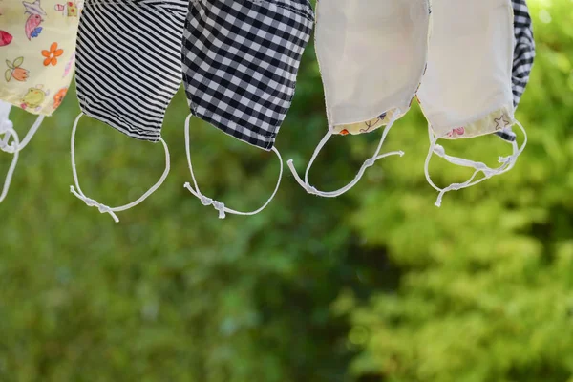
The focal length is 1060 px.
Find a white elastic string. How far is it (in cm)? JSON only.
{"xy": [360, 171], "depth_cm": 88.5}
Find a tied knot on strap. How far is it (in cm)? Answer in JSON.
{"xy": [95, 204], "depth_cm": 92.5}
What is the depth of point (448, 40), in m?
0.891
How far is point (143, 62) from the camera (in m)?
0.931
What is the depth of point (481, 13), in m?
0.884
